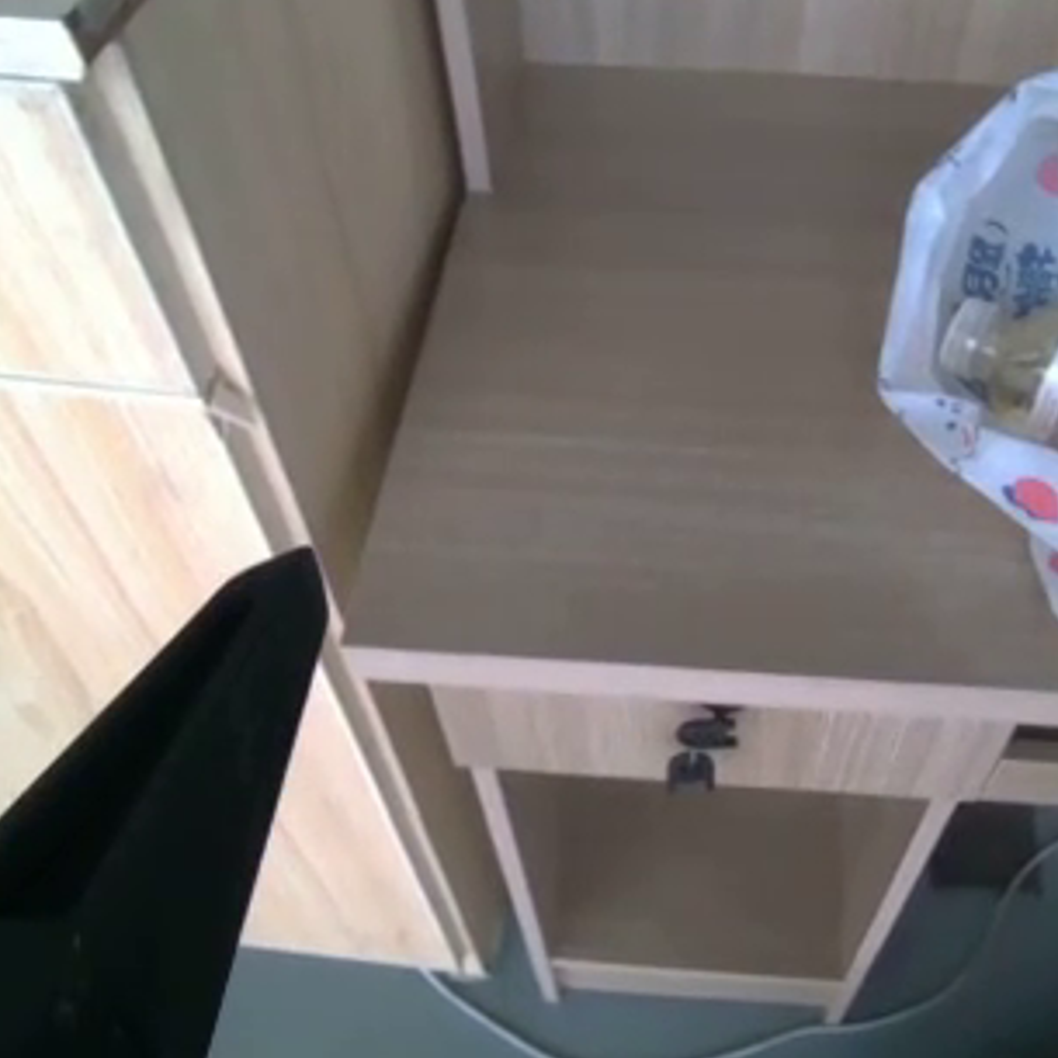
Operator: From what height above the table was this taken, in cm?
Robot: 44.0
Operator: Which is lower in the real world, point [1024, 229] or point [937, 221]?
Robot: point [1024, 229]
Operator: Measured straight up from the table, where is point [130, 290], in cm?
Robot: 16.2
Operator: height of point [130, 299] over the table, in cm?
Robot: 15.8
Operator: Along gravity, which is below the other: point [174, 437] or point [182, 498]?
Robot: point [182, 498]
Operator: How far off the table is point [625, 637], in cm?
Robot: 0.0
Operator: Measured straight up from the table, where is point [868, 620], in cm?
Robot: 0.0
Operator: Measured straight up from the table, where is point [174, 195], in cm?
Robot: 18.9
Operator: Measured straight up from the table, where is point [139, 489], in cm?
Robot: 4.6
